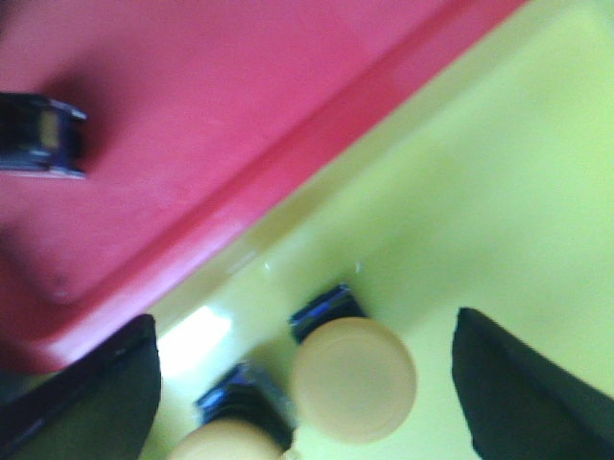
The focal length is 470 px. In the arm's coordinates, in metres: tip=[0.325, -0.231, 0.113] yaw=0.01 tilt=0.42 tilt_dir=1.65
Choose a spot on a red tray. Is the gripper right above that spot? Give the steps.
Red tray: pixel (218, 103)
Spot straight below the gripper: (318, 328)
Gap right in the picture ≈ -0.046 m
Gap up in the picture ≈ 0.092 m
Picture right, in the arm's axes = (cos(yaw), sin(yaw)) = (cos(0.01), sin(0.01)) = (1.000, 0.010)
Picture up, in the arm's axes = (-sin(yaw), cos(yaw)) = (-0.010, 1.000)
Move = gap right * picture right + gap up * picture up = -0.046 * (1.000, 0.010) + 0.092 * (-0.010, 1.000) = (-0.047, 0.092) m
Target = tip + move = (0.325, -0.231) + (-0.047, 0.092) = (0.278, -0.139) m
Length of the move = sqrt((-0.047)^2 + 0.092^2) = 0.103 m
Lined up (within 0.02 m)? 0.103 >= 0.02, so no
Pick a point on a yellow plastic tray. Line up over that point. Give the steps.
Yellow plastic tray: pixel (474, 200)
Spot straight below the gripper: (318, 328)
Gap right in the picture ≈ 0.070 m
Gap up in the picture ≈ 0.044 m
Picture right, in the arm's axes = (cos(yaw), sin(yaw)) = (cos(0.01), sin(0.01)) = (1.000, 0.010)
Picture up, in the arm's axes = (-sin(yaw), cos(yaw)) = (-0.010, 1.000)
Move = gap right * picture right + gap up * picture up = 0.070 * (1.000, 0.010) + 0.044 * (-0.010, 1.000) = (0.070, 0.045) m
Target = tip + move = (0.325, -0.231) + (0.070, 0.045) = (0.395, -0.186) m
Length of the move = sqrt(0.070^2 + 0.045^2) = 0.083 m
Lined up to begin with (within 0.02 m)? 0.083 >= 0.02, so no
